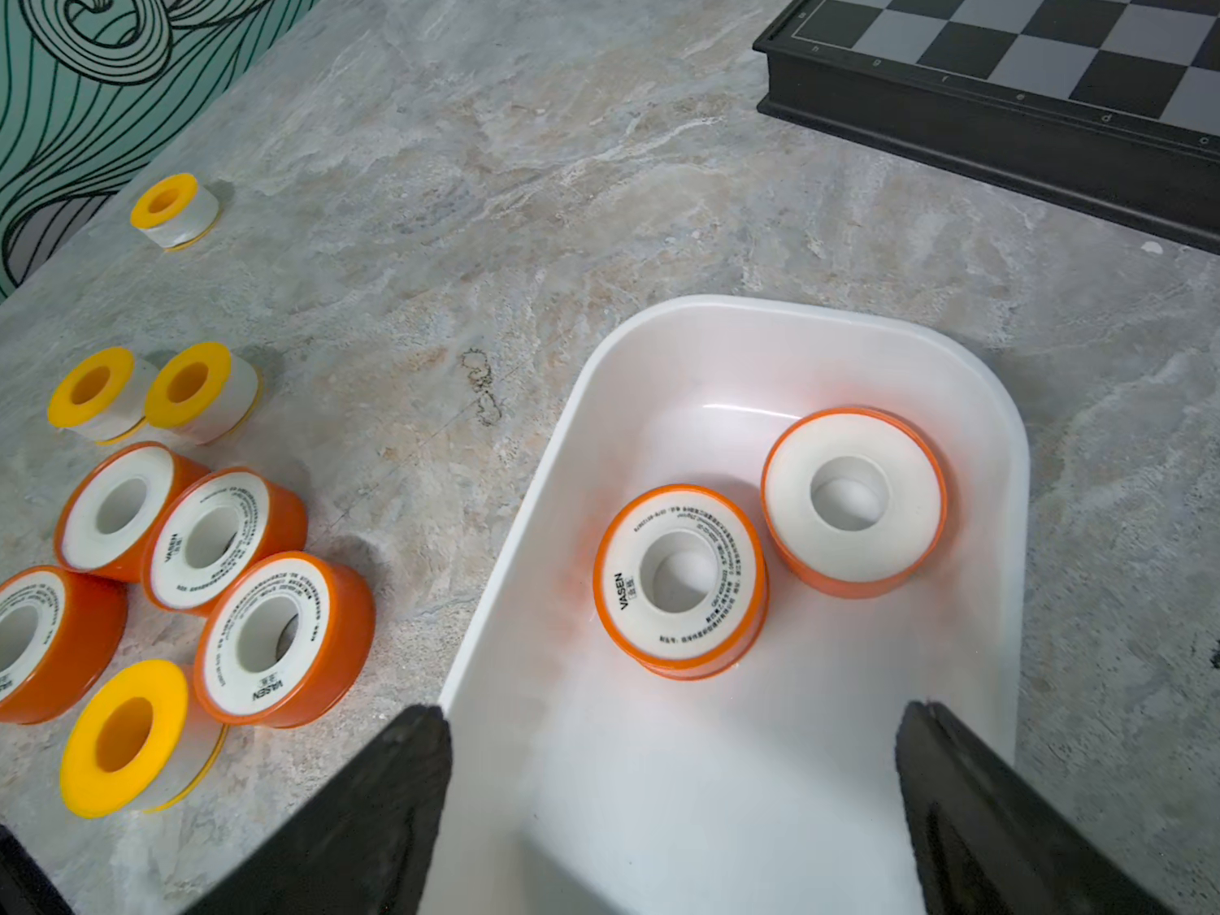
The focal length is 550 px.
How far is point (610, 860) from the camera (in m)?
0.201
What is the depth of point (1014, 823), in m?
0.070
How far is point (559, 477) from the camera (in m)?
0.210
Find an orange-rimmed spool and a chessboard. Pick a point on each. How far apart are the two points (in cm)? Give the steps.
Orange-rimmed spool: pixel (273, 679), depth ≈ 23.9 cm
Chessboard: pixel (1189, 87), depth ≈ 26.2 cm
Difference in the image plane ≈ 49.4 cm
Depth difference = 26.2 − 23.9 = 2.3 cm
Straight-line distance = √(difference in the image plane² + depth difference²) = √(49.4² + 2.3²) = 49.5 cm
